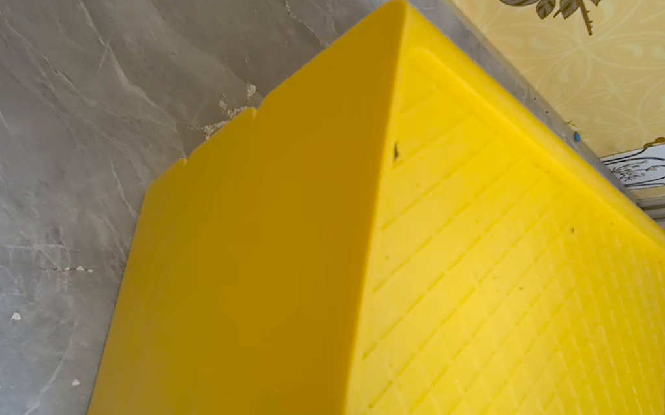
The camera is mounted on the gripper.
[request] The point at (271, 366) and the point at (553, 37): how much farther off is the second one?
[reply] 0.480m
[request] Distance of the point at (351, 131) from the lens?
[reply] 0.112m
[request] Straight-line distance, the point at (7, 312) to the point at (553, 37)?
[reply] 0.619m
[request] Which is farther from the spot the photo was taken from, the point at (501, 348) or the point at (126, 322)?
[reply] the point at (126, 322)
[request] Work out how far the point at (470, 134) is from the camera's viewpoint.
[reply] 0.130m
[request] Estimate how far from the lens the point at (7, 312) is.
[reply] 0.222m
